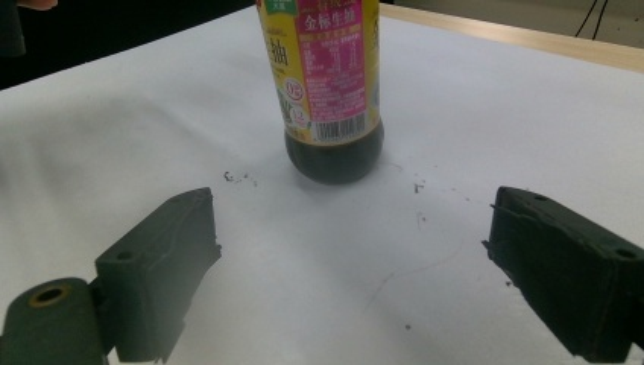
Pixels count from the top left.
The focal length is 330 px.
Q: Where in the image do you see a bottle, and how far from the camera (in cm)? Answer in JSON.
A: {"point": [327, 84], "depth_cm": 17}
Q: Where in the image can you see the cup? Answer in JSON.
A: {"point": null}
